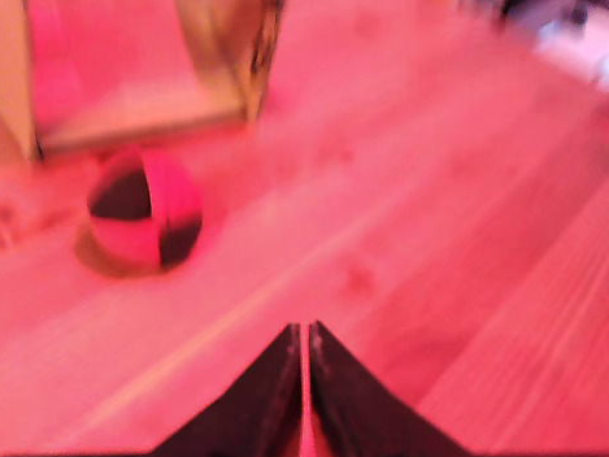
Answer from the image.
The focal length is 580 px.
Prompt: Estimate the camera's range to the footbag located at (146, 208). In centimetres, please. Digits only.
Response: 27.4

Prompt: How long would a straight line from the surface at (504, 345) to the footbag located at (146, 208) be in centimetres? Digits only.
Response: 19.7

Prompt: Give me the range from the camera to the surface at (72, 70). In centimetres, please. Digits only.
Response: 36.5

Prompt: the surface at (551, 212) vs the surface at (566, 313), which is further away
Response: surface at (551, 212)

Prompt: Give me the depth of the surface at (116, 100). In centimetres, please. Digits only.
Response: 35.7

